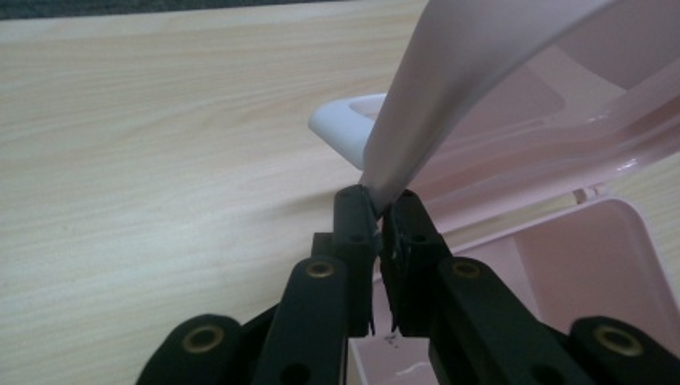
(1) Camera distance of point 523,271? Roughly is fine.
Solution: Maybe 0.35 meters.
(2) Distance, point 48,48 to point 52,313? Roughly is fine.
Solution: The distance is about 0.21 meters.
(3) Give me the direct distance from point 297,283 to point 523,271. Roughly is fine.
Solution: That's roughly 0.34 meters.
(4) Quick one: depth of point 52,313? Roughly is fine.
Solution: About 0.25 meters.
